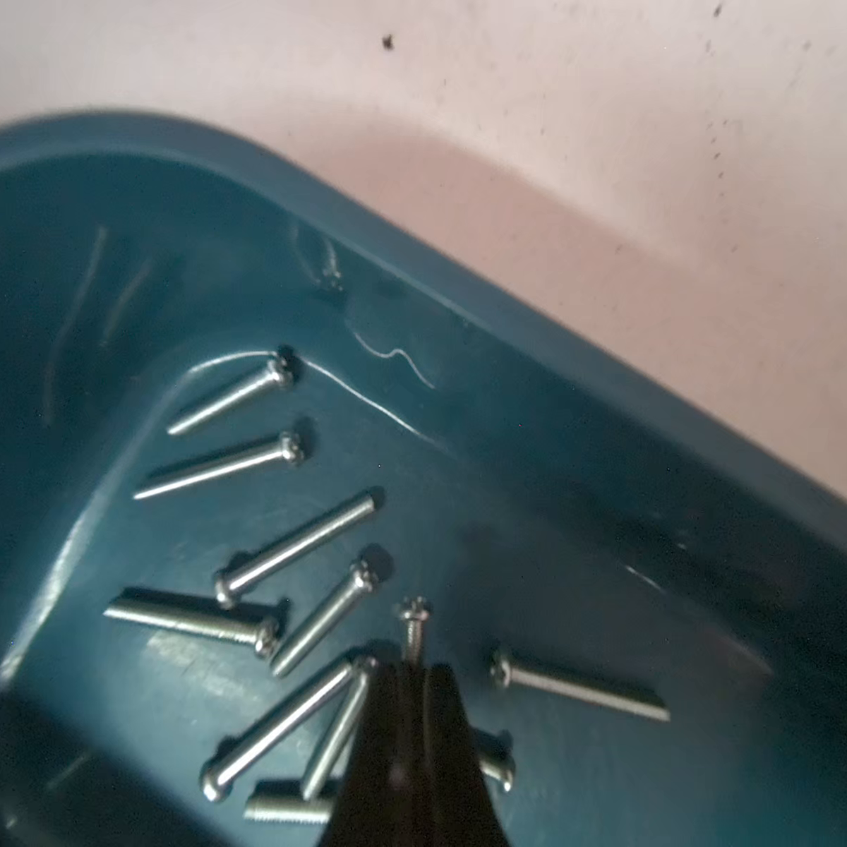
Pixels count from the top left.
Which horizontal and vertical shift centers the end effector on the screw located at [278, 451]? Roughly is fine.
38 millimeters to the left / 28 millimeters up.
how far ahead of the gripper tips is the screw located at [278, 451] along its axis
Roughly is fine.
43 millimeters.
